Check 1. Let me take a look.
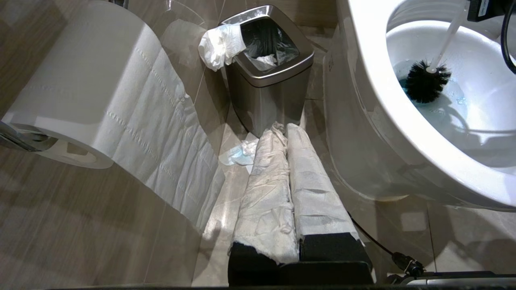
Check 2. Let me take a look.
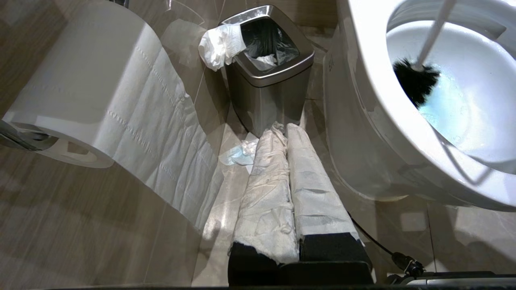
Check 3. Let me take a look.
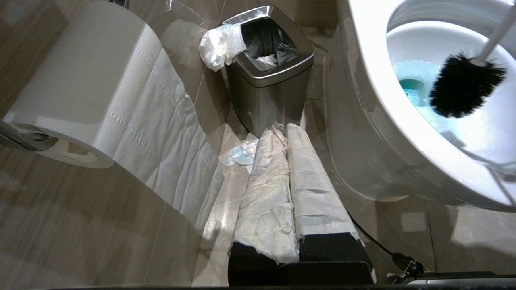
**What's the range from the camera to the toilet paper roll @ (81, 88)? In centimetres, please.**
16.1 centimetres

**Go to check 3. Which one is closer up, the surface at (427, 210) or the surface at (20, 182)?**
The surface at (20, 182)

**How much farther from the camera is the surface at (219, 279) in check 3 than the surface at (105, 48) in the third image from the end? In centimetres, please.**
46.4 centimetres

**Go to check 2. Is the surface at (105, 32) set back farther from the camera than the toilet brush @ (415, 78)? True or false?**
False

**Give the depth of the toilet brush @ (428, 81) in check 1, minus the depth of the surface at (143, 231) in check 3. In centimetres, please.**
15.6 centimetres

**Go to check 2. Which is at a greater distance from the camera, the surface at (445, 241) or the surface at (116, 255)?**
The surface at (445, 241)

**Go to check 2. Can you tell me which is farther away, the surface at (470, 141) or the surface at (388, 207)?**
The surface at (388, 207)

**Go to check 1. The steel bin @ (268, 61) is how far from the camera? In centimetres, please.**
70.4 centimetres

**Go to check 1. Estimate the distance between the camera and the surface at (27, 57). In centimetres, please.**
20.5 centimetres

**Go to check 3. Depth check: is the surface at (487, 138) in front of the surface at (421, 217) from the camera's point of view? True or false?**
True

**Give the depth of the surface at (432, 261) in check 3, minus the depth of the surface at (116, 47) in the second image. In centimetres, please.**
48.8 centimetres

